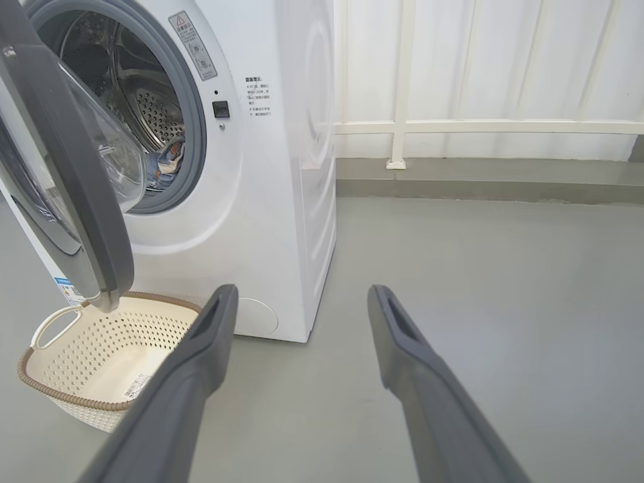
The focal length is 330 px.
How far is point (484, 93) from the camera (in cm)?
103.6
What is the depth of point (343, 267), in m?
0.842
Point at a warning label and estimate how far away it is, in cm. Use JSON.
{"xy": [257, 92], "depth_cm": 39.4}
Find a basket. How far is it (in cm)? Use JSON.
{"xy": [91, 369], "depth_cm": 61.7}
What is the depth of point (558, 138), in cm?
111.5
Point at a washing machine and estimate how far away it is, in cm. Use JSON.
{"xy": [189, 99], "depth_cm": 43.1}
